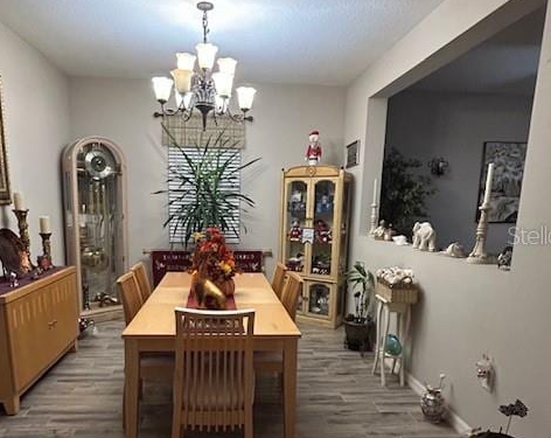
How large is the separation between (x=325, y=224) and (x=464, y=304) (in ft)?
6.39

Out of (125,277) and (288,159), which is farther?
(288,159)

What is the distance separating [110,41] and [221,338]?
2.72 metres

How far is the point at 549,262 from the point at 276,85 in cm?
329

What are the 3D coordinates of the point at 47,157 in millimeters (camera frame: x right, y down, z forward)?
(-2204, -594, 3332)

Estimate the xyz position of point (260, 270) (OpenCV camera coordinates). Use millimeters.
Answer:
(-180, 599, 4146)

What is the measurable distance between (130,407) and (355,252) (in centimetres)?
275

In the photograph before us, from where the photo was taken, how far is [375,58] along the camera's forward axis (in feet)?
11.4

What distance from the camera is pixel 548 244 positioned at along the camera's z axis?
1667 millimetres

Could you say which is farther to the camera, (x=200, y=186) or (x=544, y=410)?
(x=200, y=186)

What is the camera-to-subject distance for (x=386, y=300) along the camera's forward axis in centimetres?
272

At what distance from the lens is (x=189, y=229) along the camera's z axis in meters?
3.87

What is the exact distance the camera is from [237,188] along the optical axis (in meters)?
4.22

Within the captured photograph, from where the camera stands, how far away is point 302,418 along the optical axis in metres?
2.25

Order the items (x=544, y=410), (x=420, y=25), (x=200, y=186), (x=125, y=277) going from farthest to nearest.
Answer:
(x=200, y=186), (x=420, y=25), (x=125, y=277), (x=544, y=410)

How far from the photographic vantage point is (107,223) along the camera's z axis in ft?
12.6

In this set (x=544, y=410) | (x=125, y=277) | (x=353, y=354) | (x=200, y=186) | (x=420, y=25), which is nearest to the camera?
(x=544, y=410)

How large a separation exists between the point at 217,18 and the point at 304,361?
109 inches

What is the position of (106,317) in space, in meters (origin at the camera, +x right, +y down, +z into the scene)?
(-1.84, 1.07, 3.75)

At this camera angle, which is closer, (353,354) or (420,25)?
(420,25)

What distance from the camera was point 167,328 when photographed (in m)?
1.75

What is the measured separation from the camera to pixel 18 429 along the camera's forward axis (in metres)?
1.93

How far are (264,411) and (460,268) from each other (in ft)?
4.93
